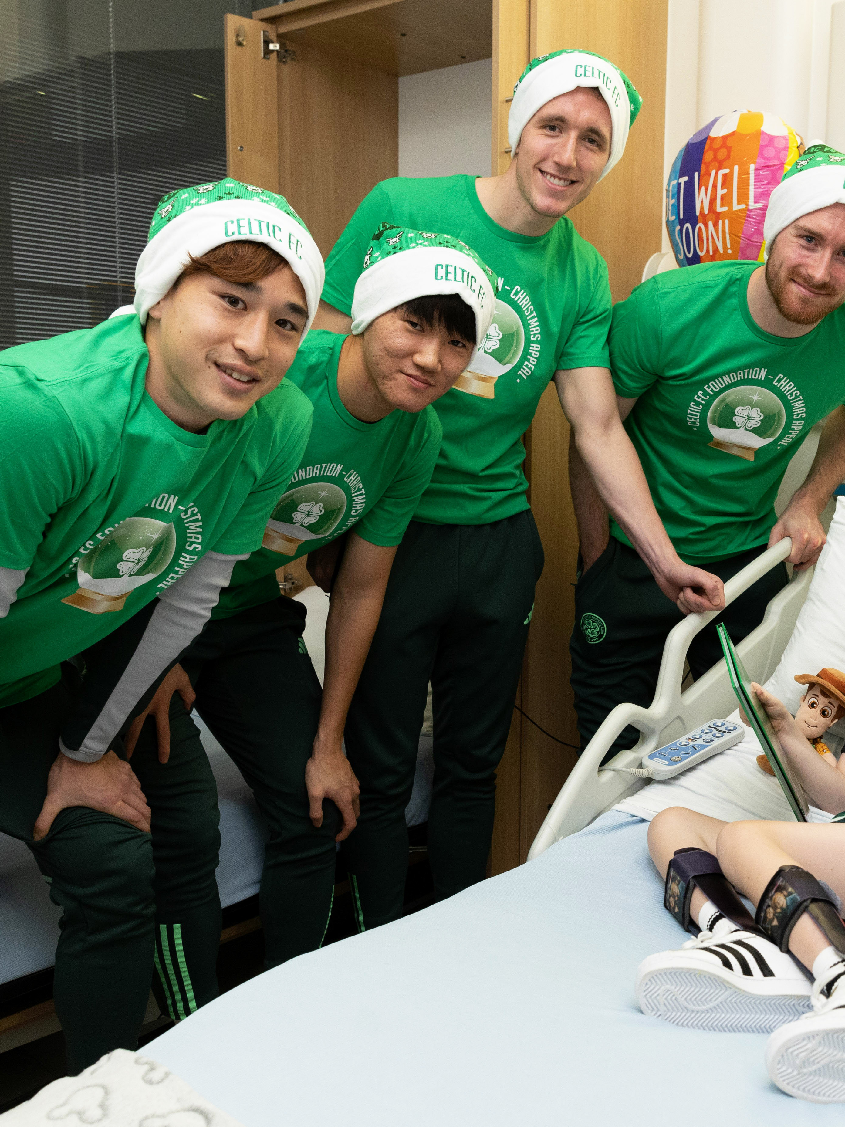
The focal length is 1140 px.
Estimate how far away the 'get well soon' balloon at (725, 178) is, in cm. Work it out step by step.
Edges: (750, 110), (687, 266)
Real span ≈ 35.7 cm
Span in pixels = √((750 − 687)² + (266 − 110)²) = 168 px
Distance = focal length × real span ÷ span in pixels = 1140 × 35.7 ÷ 168 = 242.2 cm
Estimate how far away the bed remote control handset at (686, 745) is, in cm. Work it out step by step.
Edges: (644, 774), (740, 724)
Real span ≈ 18.9 cm
Span in pixels = √((740 − 644)² + (774 − 724)²) = 108 px
Distance = focal length × real span ÷ span in pixels = 1140 × 18.9 ÷ 108 = 199.5 cm
